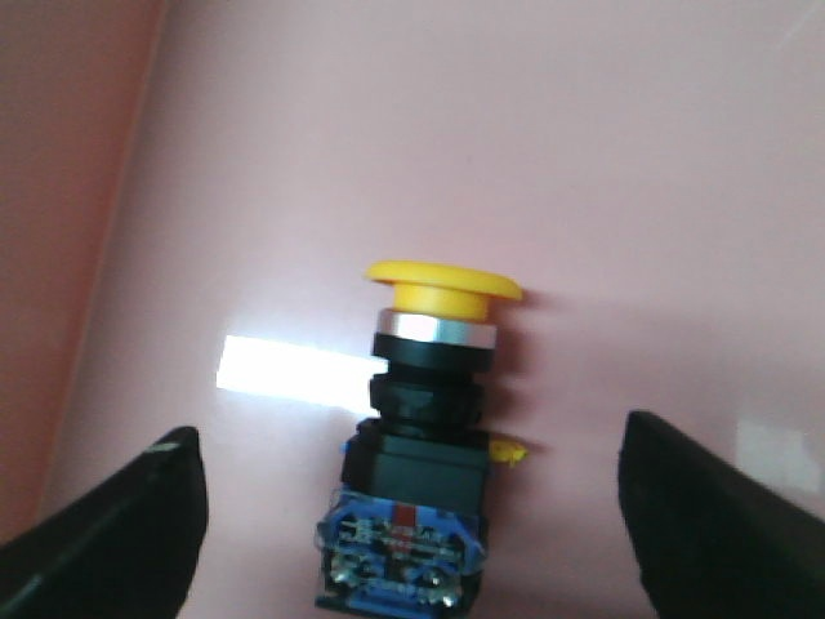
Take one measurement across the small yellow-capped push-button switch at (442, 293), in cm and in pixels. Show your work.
Physical span ≈ 1.1 cm
Edge pixels: (439, 316), (447, 265)
Span in the image = √((447 − 439)² + (316 − 265)²) = 52 px
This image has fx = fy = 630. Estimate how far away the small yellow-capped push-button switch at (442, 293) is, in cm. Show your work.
Distance = focal length × physical span ÷ span in the image = 630 × 1.1 ÷ 52 = 13.3 cm
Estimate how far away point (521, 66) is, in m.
0.18
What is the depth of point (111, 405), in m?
0.17
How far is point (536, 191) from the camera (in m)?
0.18
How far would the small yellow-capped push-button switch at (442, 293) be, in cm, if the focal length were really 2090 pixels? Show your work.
Distance = focal length × physical span ÷ span in the image = 2090 × 1.1 ÷ 52 = 44.2 cm
